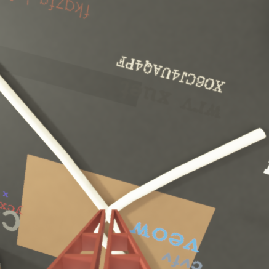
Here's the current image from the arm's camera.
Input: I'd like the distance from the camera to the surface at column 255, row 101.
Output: 13.8 centimeters
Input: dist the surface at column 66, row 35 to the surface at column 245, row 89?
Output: 11.9 centimeters
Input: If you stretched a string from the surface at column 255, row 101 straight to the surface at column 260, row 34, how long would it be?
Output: 3.9 centimeters
